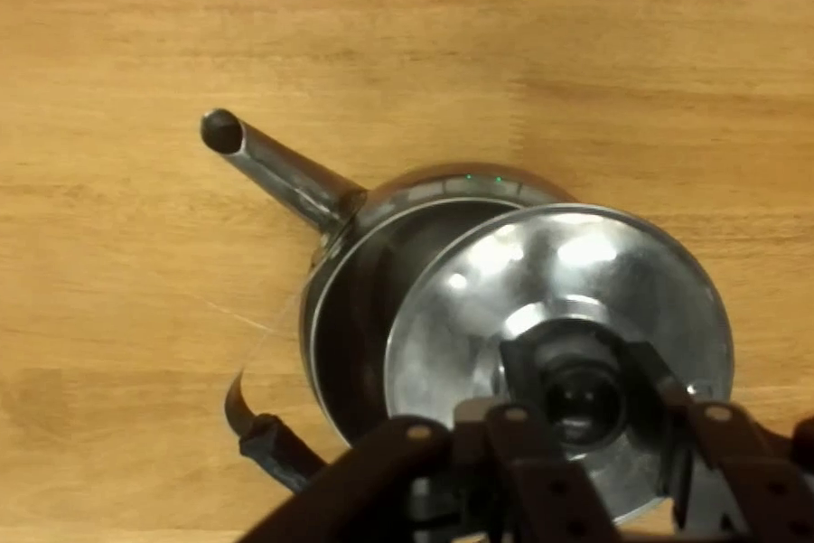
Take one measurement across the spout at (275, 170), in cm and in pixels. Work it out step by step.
Physical size ≈ 1.5 cm
Edge pixels: (264, 190), (289, 147)
Size in pixels = √((289 - 264)² + (190 - 147)²) = 50 px
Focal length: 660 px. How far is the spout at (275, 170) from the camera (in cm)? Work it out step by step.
Depth = focal length × physical size / size in pixels = 660 × 1.5 / 50 = 19.8 cm
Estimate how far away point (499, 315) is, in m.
0.165
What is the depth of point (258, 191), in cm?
25.7
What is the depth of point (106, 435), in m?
0.283
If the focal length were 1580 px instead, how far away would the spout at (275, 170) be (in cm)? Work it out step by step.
Depth = focal length × physical size / size in pixels = 1580 × 1.5 / 50 = 47.4 cm
